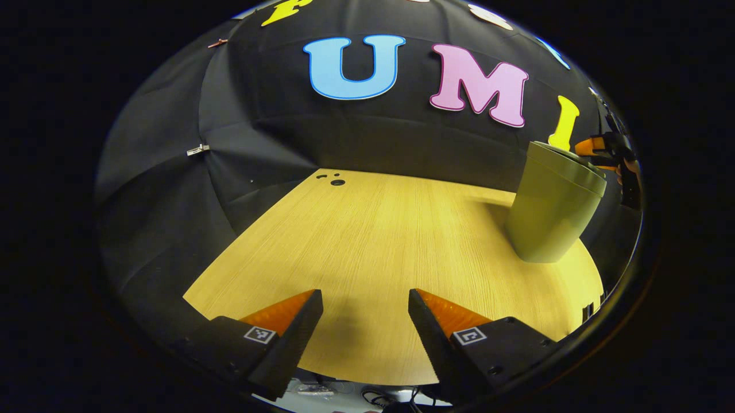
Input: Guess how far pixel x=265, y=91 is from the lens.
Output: I'd say 46.3 centimetres.
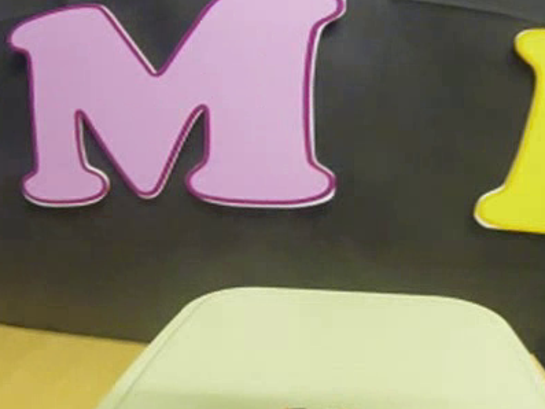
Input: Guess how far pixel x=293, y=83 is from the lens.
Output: I'd say 40.7 centimetres.
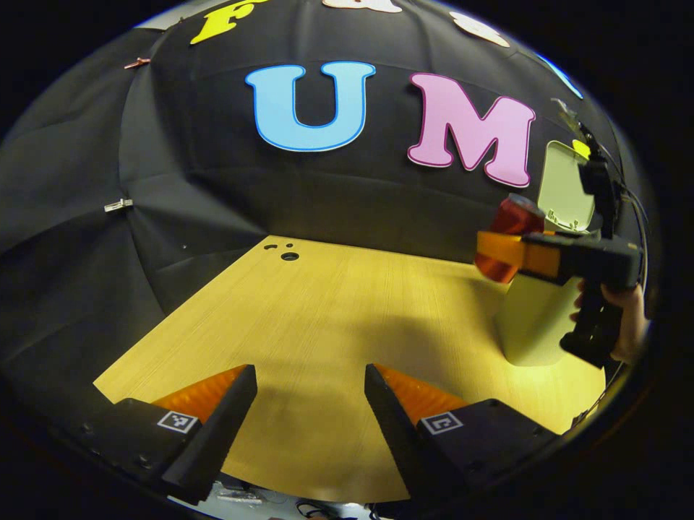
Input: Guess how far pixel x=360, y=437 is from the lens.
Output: I'd say 21.3 centimetres.
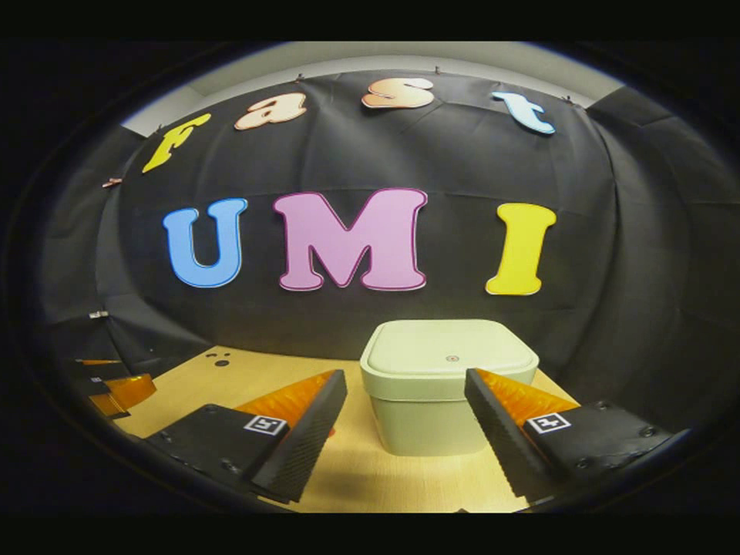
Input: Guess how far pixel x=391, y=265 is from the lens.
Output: I'd say 57.5 centimetres.
